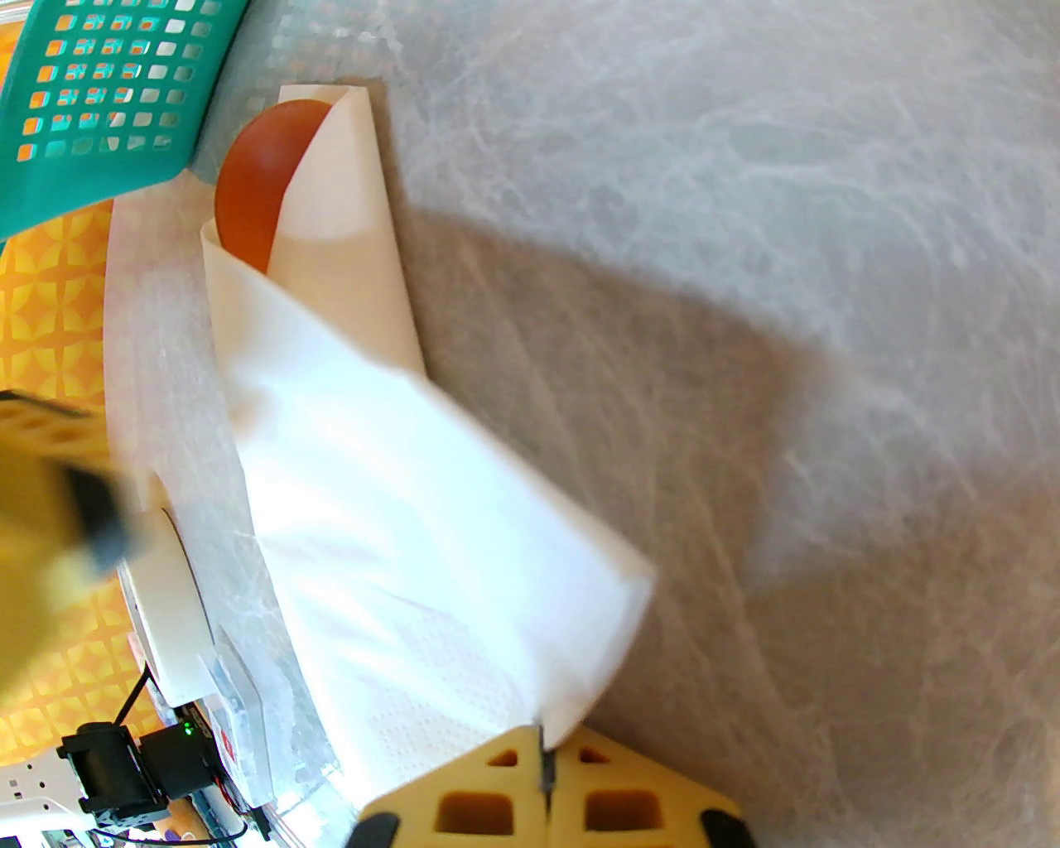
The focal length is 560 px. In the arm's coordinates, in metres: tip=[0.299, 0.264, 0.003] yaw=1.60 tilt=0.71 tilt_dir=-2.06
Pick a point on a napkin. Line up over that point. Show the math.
Napkin: at (458, 604)
Spot straight below the gripper: (557, 728)
Offset right in the image ~ -0.014 m
Offset up in the image ~ 0.024 m
Image right, in the arm's axes = (cos(yaw), sin(yaw)) = (cos(1.60), sin(1.60)) = (-0.029, 1.000)
Image up, in the arm's axes = (-sin(yaw), cos(yaw)) = (-1.000, -0.029)
Move = offset right * image right + offset up * image up = -0.014 * (-0.029, 1.000) + 0.024 * (-1.000, -0.029) = (-0.024, -0.015) m
Target = tip + move = (0.299, 0.264) + (-0.024, -0.015) = (0.275, 0.249) m
Length of the move = sqrt((-0.024)**2 + (-0.015)**2) = 0.028 m
Lined up before moving (within 0.02 m)? 0.028 >= 0.02, so no
